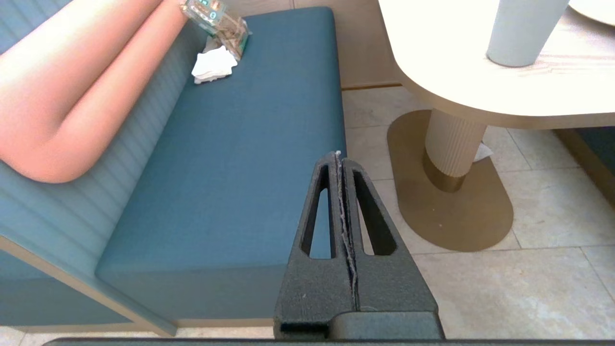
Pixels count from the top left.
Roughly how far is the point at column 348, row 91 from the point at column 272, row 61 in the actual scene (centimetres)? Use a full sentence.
The direct distance between the point at column 348, row 91 and the point at column 272, row 61 works out to 68.8 centimetres.
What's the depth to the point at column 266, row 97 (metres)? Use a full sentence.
In this image, the depth of the point at column 266, row 97 is roughly 0.912 metres.
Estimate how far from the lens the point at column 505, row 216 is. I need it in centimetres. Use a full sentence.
Measured from the camera, the point at column 505, row 216 is 108.0 centimetres away.
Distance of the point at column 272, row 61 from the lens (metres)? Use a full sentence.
Along the camera's viewing axis, the point at column 272, row 61 is 1.046 metres out.
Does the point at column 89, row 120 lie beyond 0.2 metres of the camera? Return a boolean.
true
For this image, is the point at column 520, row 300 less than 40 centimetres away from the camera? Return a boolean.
false
